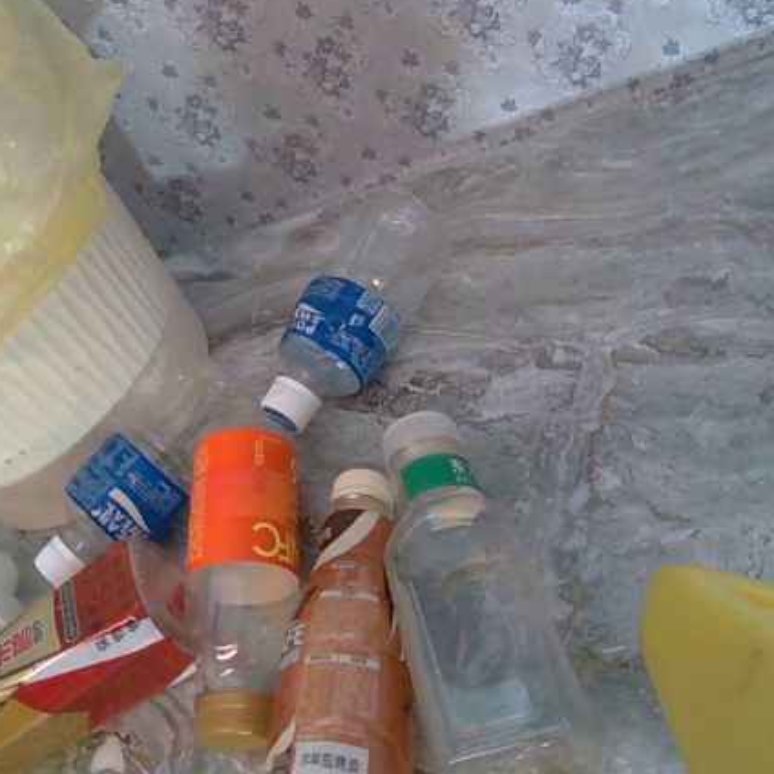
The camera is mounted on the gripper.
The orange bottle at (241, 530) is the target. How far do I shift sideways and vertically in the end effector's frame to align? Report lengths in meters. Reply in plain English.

To line the gripper up with the orange bottle at (241, 530) in its own frame, it should move 0.021 m left and 0.163 m down.

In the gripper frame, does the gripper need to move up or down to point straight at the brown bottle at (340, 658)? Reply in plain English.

For pointing at the brown bottle at (340, 658), the required vertical shift in the end effector's frame is down.

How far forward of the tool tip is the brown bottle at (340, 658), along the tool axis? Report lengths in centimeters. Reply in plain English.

The axial distance from the jaws to the brown bottle at (340, 658) is 13.5 cm.

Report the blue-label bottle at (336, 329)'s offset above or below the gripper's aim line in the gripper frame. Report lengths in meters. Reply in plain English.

In the gripper's frame, the vertical correction needed to align with the blue-label bottle at (336, 329) is 0.100 m down.

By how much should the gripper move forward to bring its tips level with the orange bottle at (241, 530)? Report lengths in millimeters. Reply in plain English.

In the gripper's forward direction, the gap from the tips to the orange bottle at (241, 530) measures 208 mm.

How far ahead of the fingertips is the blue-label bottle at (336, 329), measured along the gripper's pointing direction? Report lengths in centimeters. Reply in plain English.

Along where the gripper points, the separation between its tips and the blue-label bottle at (336, 329) is 30.7 cm.

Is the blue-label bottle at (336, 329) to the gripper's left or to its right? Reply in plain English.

The lateral correction needed for the blue-label bottle at (336, 329) is to the right.

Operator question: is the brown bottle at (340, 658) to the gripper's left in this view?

No

